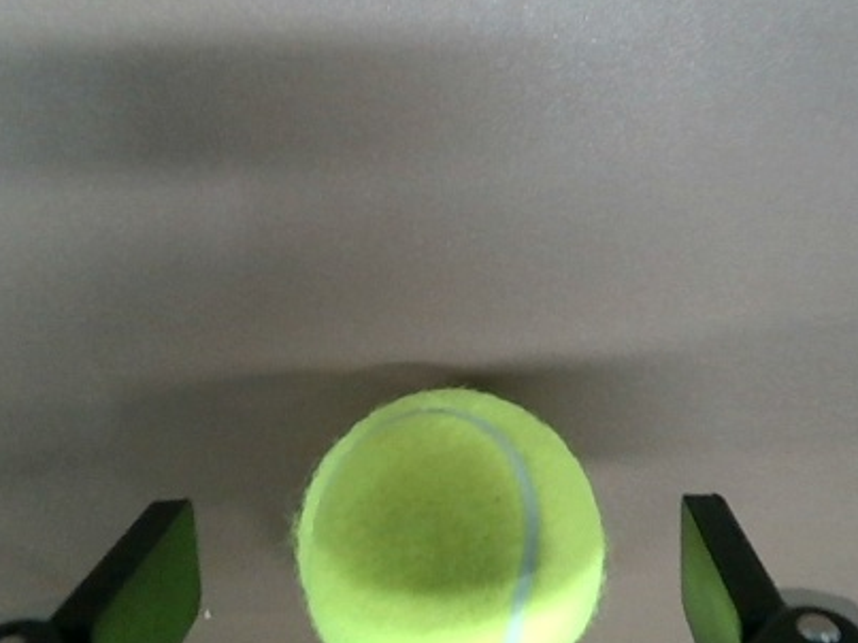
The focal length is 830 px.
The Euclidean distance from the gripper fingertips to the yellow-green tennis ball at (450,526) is 0.4 cm.
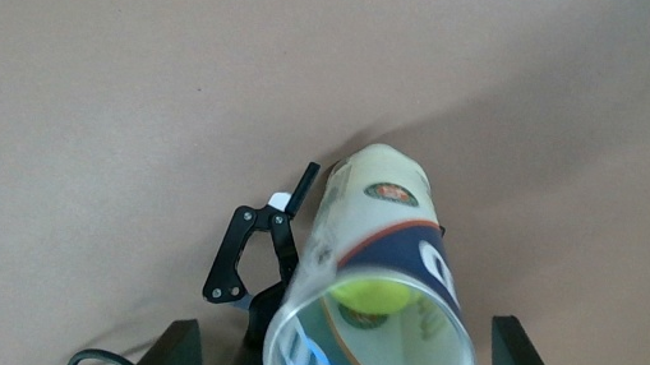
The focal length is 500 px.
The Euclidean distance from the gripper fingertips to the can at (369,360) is 6.7 cm.
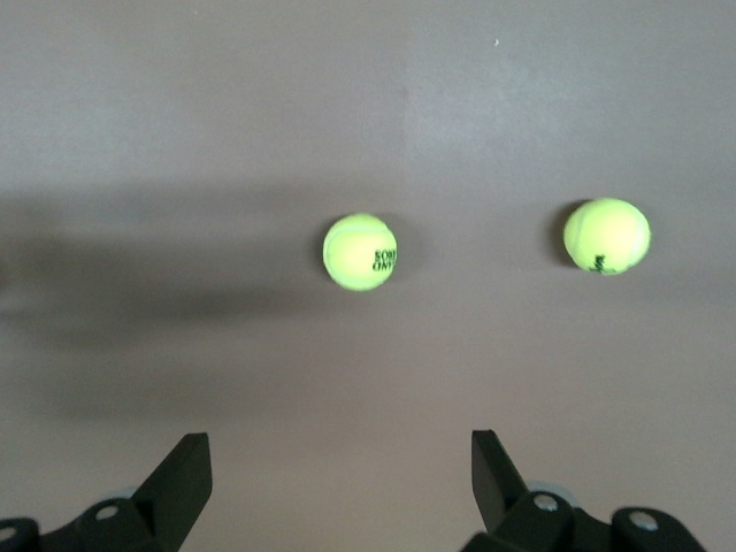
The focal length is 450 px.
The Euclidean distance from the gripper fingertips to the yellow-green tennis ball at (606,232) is 31.3 cm.
